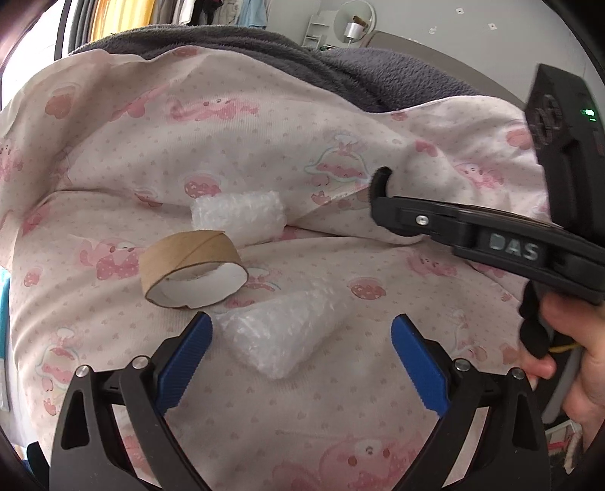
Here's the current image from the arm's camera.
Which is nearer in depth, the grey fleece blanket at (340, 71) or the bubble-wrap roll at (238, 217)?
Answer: the bubble-wrap roll
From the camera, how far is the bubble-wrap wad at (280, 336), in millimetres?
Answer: approximately 96 mm
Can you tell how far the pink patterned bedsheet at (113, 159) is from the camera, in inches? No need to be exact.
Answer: approximately 5 in
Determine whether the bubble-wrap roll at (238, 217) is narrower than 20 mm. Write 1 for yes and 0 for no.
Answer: 0
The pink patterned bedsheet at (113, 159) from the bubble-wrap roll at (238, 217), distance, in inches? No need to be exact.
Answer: approximately 5 in
